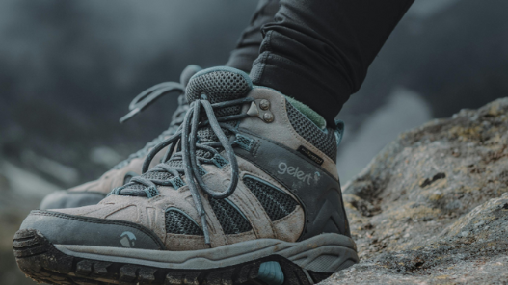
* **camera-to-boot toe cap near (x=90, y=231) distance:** 45.7 centimetres
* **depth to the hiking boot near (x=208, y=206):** 49.4 centimetres
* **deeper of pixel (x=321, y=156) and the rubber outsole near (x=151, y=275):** pixel (x=321, y=156)
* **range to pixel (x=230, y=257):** 48.7 centimetres
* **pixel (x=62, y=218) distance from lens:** 45.9 centimetres
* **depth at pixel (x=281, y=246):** 50.9 centimetres
